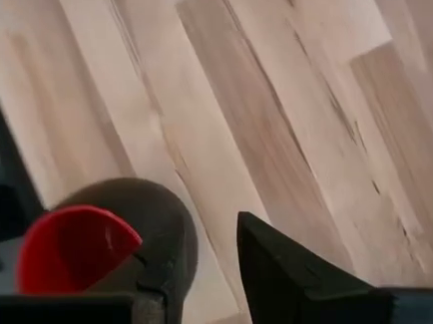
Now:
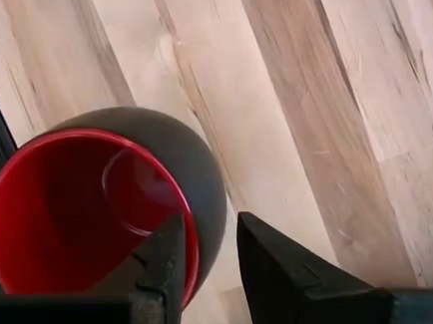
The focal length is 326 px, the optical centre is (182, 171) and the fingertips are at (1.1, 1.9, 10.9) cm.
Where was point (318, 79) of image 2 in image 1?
[275, 145]
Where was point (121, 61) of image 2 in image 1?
[121, 135]
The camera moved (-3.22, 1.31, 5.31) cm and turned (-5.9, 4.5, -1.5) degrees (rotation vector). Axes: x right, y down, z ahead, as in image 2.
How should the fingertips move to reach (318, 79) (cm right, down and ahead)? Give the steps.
Same point in image 1: (275, 145)
Lens distortion: small
With the camera's turn undone = (275, 145) rotated by (5.9, -4.5, 1.5) degrees = (250, 114)
Shift in x = 250 − 318 = -68 px
Pixels from centre = 250 − 182 = 68 px
Depth = (focal length × move right − pixels from centre × move ahead) / shift = (326 × (-3.22) − 68 × 5.31) / (-68) = (-1049.72 − 361.08) / (-68) = -1410.8 / (-68) = 20.7 cm
Right of the camera = (x − centre x) × depth / focal length = (318 − 182) × 20.7 / 326 = 8.6 cm
Down from the camera = (y − centre y) × depth / focal length = (79 − 171) × 20.7 / 326 = -5.8 cm
From the fingertips = (right, down, depth) − fingertips = (8.6, -5.8, 20.7) − (1.1, 1.9, 10.9) = (7.5, -7.7, 9.8) cm
Between the fingers? no
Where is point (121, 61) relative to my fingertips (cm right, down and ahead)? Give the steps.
Same point in image 1: (121, 135)
Lens distortion: small
With the camera's turn undone = (121, 135) rotated by (5.9, -4.5, 1.5) degrees = (94, 98)
Shift in y = 98 − 61 = 37 px
Pixels from centre = 98 − 171 = -73 px
Depth = (focal length × move down − pixels from centre × move ahead) / shift = (326 × 1.31 − (-73) × 5.31) / 37 = (427.06 − (-387.63)) / 37 = 814.69 / 37 = 22.0 cm
Right of the camera = (x − centre x) × depth / focal length = (121 − 182) × 22.0 / 326 = -4.1 cm
Down from the camera = (y − centre y) × depth / focal length = (61 − 171) × 22.0 / 326 = -7.4 cm
From the fingertips = (right, down, depth) − fingertips = (-4.1, -7.4, 22.0) − (1.1, 1.9, 10.9) = (-5.2, -9.3, 11.1) cm
Between the fingers? no
